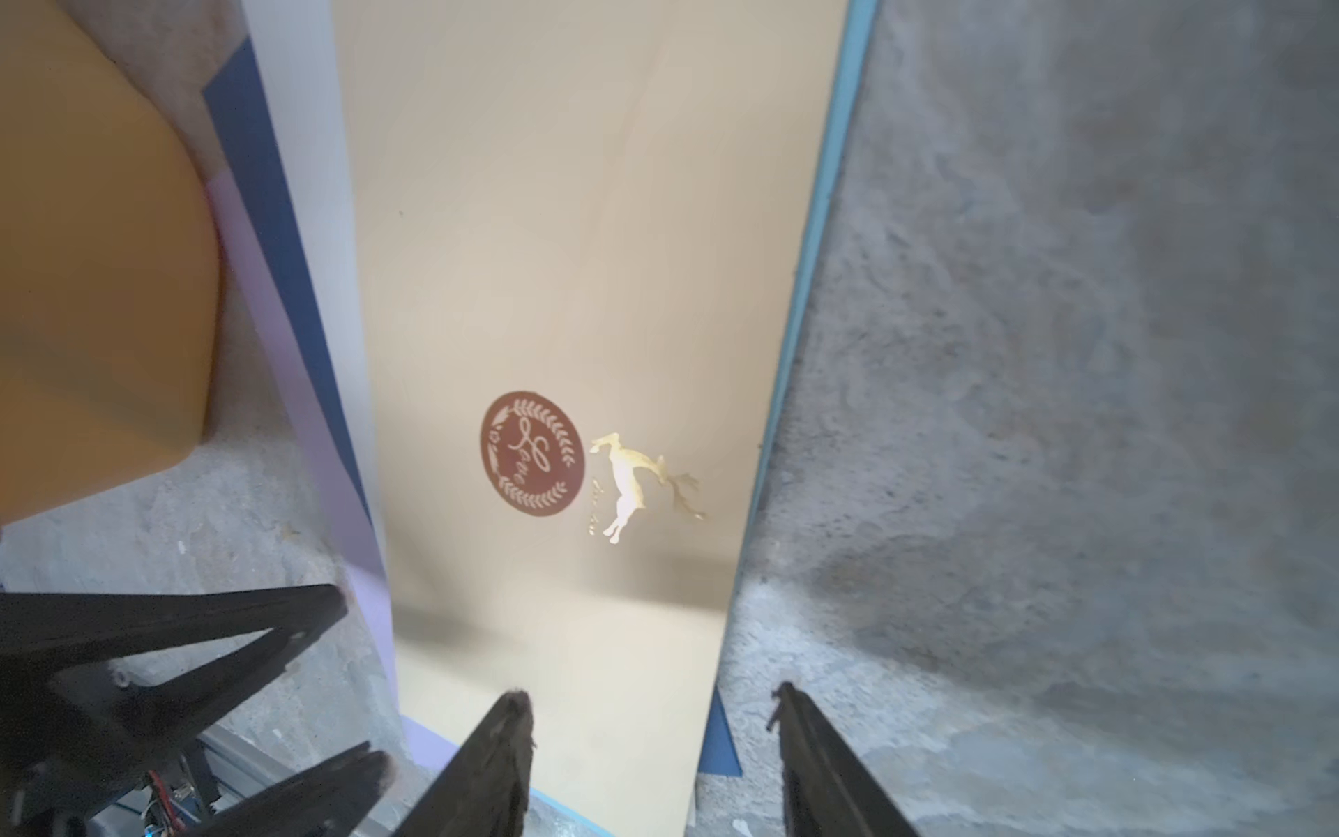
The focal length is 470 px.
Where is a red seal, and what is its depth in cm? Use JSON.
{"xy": [532, 451], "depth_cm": 13.3}
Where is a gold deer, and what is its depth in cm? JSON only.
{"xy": [625, 460], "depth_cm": 12.1}
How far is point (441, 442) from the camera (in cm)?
14.7
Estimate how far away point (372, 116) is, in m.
0.123
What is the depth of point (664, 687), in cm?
13.7
